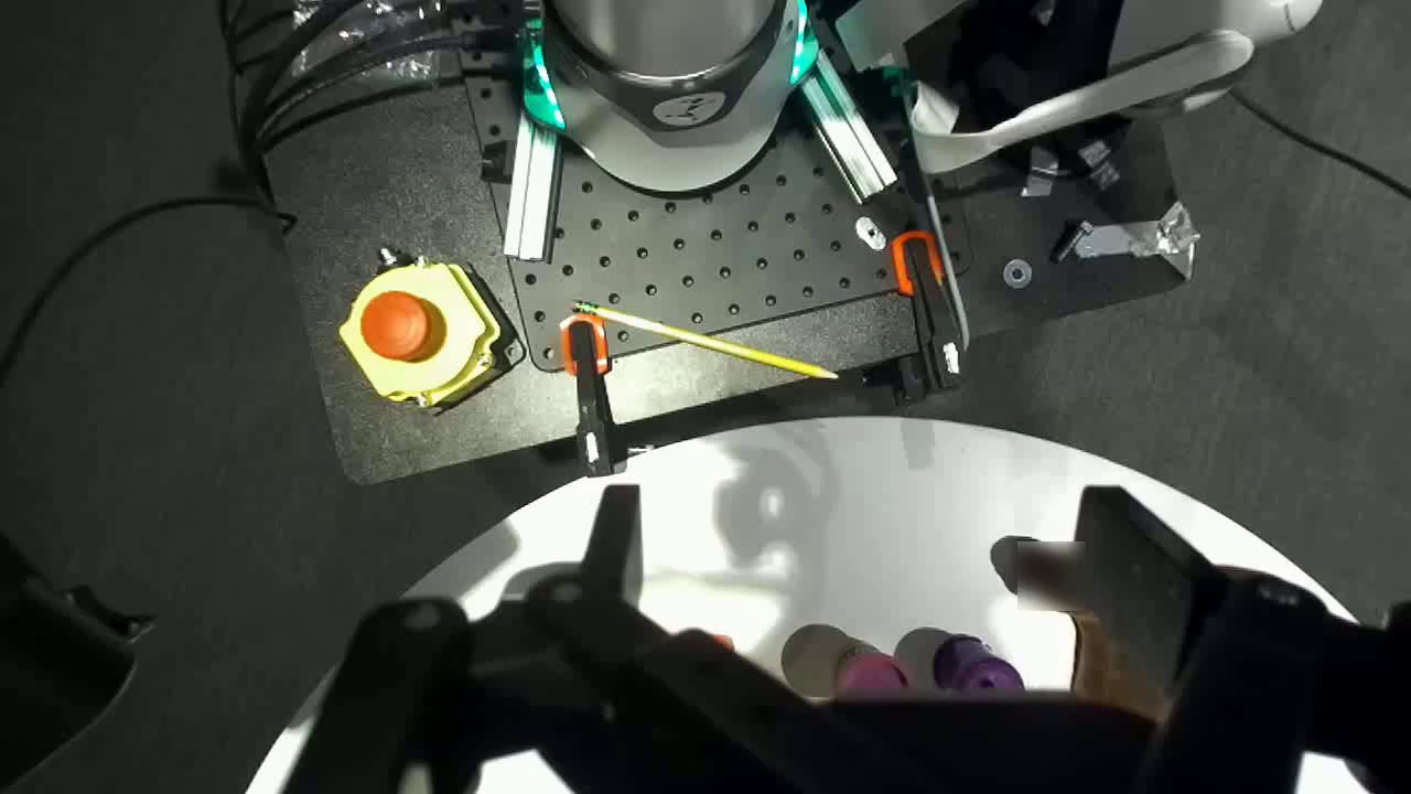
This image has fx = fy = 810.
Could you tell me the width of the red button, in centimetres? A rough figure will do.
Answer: 4 centimeters
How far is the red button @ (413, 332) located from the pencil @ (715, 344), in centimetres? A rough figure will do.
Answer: 19 centimeters
